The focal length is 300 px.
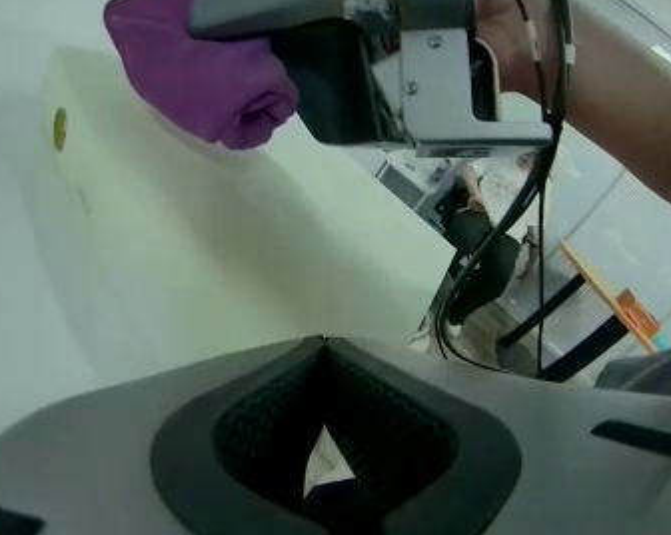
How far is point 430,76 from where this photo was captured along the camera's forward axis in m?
0.099

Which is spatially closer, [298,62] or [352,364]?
[352,364]

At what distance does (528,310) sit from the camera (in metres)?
2.491

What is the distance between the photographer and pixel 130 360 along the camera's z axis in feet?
0.477

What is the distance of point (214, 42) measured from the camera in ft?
0.373

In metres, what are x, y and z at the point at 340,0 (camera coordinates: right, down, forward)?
(0.003, -0.111, 0.096)

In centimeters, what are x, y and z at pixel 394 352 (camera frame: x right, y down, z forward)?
(2.0, 2.9, 10.4)

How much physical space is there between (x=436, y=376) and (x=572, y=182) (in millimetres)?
2799

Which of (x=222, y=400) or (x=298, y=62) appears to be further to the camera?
(x=298, y=62)

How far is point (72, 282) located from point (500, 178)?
2.173m

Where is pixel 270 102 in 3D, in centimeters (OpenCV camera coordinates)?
(-3.1, -7.8, 12.7)

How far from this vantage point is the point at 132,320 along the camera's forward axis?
155 millimetres

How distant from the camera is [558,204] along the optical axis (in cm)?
215.7

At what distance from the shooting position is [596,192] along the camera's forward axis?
6.532 ft

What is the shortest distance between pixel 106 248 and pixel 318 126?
0.154 metres

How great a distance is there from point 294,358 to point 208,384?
0.094 feet

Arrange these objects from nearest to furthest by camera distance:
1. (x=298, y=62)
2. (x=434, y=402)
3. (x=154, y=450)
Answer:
(x=154, y=450) < (x=434, y=402) < (x=298, y=62)

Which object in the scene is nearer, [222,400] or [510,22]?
[222,400]

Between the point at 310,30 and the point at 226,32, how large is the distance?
0.042 meters

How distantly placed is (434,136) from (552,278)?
115.89 inches

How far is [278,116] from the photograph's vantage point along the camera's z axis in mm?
139

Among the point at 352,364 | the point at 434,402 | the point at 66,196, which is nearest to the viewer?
the point at 434,402

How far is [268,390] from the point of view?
0.084 metres
